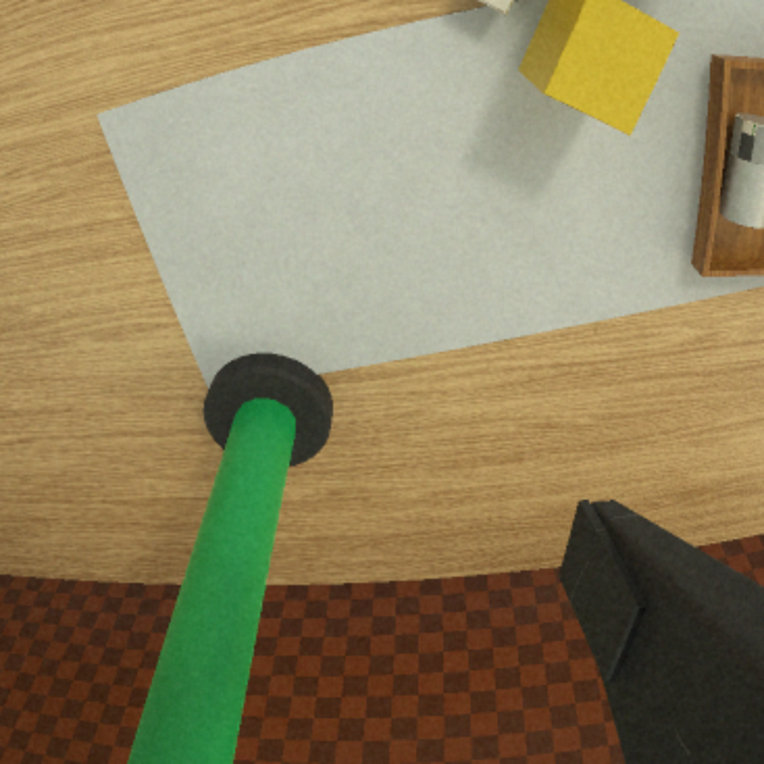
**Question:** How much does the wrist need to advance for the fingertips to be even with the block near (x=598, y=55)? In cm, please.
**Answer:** 22 centimetres

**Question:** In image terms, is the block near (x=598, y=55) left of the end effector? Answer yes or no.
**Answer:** no

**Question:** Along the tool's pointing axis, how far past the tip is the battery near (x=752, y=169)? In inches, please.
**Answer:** 10 inches

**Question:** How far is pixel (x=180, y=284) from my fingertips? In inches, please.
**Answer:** 14 inches

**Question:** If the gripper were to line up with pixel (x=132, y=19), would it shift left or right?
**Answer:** left

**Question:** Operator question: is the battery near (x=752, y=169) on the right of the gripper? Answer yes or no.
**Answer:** yes

